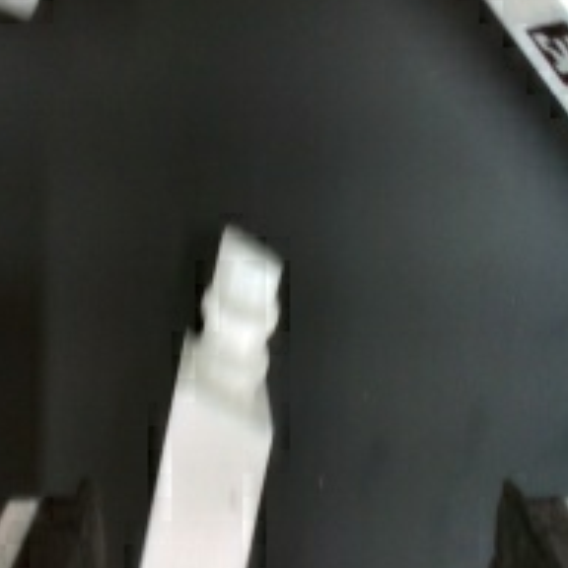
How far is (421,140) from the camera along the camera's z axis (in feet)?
0.549

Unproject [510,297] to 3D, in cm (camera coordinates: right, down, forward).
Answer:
(8.5, 0.3, 17.8)

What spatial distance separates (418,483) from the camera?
0.598 feet

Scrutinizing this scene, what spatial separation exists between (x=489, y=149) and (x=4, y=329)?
0.568ft

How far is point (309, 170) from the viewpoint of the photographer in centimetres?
16.4

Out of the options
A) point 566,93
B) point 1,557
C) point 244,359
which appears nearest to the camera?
point 1,557

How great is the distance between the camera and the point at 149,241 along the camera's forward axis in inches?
6.28

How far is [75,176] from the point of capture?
0.505 ft

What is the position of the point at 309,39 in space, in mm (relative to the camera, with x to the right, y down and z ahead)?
(9, -47, 159)

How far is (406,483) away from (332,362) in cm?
4.1

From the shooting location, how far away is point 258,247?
0.164m

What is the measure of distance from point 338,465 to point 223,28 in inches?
3.87

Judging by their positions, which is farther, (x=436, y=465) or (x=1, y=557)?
(x=436, y=465)

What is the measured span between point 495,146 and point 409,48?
38 mm

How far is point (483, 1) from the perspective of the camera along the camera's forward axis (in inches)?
6.47

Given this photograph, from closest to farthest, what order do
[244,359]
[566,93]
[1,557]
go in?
1. [1,557]
2. [244,359]
3. [566,93]

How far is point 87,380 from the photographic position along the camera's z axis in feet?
0.532

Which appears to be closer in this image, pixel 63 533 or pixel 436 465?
pixel 63 533

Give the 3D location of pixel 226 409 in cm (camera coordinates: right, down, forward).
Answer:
(-1.7, 2.1, 13.8)

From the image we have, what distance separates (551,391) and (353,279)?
83mm

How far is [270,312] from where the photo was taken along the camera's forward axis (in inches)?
5.66

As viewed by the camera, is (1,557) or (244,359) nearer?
(1,557)

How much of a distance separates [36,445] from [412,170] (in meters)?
0.144
